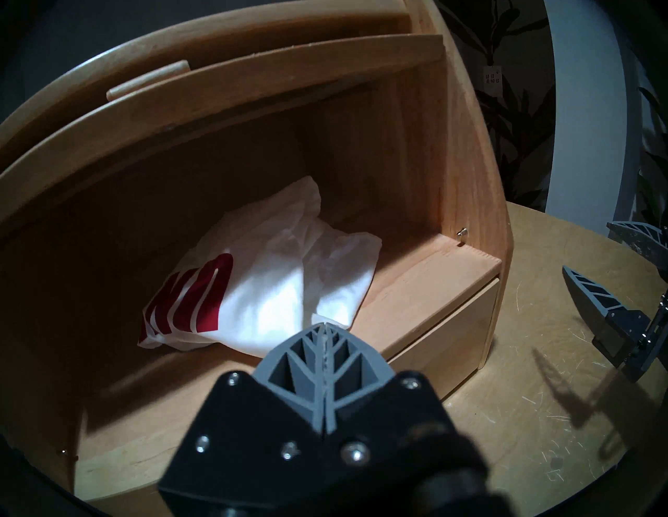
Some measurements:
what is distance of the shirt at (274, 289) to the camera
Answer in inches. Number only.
6.4

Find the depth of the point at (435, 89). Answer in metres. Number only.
0.176

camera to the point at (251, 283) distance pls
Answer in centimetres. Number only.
16.2

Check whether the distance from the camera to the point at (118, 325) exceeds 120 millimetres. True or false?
true

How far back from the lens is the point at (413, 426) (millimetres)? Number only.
57

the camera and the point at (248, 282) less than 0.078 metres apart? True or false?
false

